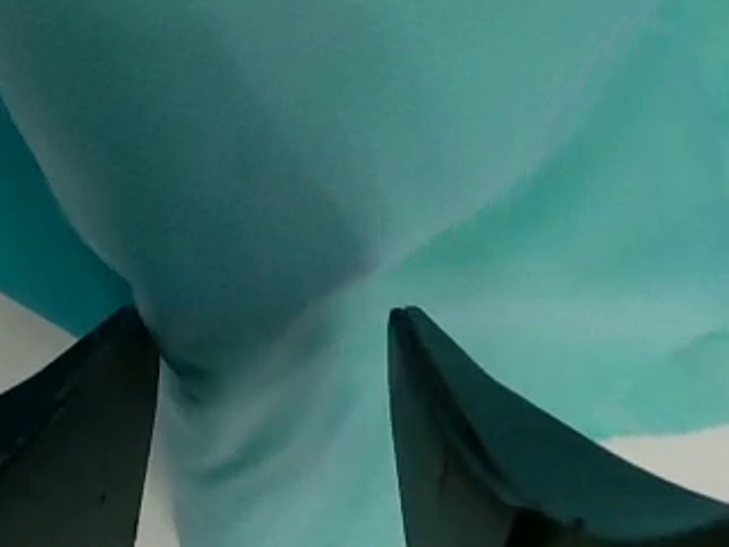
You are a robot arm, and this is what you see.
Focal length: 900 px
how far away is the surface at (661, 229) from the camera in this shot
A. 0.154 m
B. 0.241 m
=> B. 0.241 m
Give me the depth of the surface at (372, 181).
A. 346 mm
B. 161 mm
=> B. 161 mm
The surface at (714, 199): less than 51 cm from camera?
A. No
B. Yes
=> B. Yes
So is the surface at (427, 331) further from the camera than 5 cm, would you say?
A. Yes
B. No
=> A. Yes
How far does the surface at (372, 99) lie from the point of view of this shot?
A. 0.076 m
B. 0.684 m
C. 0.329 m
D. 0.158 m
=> D. 0.158 m
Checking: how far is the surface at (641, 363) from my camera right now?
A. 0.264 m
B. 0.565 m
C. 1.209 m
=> A. 0.264 m
